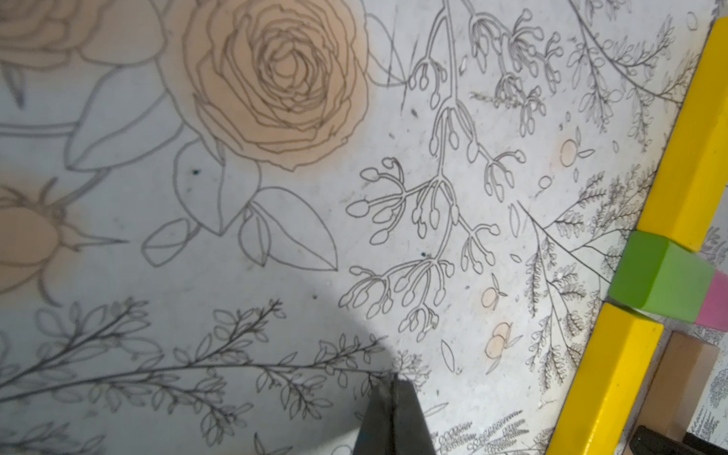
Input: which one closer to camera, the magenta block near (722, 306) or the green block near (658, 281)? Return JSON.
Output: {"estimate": "green block"}
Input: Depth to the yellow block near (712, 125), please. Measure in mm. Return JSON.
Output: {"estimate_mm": 119}
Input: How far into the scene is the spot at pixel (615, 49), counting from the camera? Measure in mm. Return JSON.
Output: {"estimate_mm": 103}
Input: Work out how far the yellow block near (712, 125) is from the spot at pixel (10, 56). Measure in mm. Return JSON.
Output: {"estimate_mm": 206}
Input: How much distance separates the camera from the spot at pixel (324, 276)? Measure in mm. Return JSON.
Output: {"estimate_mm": 81}
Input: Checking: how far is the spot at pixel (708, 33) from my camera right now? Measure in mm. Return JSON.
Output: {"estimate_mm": 123}
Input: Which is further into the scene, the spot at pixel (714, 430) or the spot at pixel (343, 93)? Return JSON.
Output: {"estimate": "spot at pixel (714, 430)"}
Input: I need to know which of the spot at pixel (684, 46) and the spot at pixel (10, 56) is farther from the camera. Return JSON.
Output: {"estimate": "spot at pixel (684, 46)"}
